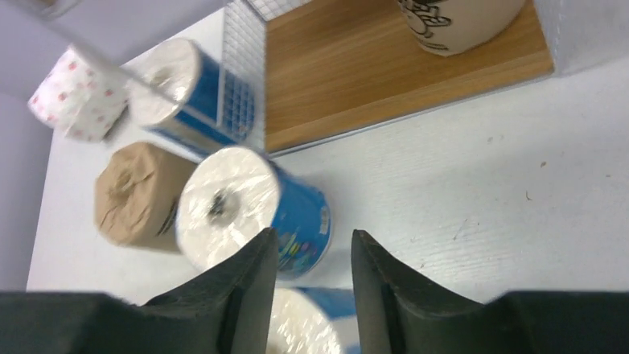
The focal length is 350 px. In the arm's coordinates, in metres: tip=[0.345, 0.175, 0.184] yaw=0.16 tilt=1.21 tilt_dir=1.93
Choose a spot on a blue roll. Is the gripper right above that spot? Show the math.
Blue roll: pixel (256, 212)
Where the gripper would land: (417, 265)
Error right in the image ≈ -0.095 m
Error up in the image ≈ 0.037 m
Image right, in the arm's axes = (cos(yaw), sin(yaw)) = (cos(0.16), sin(0.16)) = (0.987, 0.159)
Image up, in the arm's axes = (-sin(yaw), cos(yaw)) = (-0.159, 0.987)
Move = error right × image right + error up × image up = -0.095 × (0.987, 0.159) + 0.037 × (-0.159, 0.987) = (-0.100, 0.021) m
Target = tip + move = (0.345, 0.175) + (-0.100, 0.021) = (0.245, 0.196) m
Distance to move = √((-0.100)² + 0.021²) = 0.102 m
Lined up (within 0.02 m)? 0.102 ≥ 0.02, so no
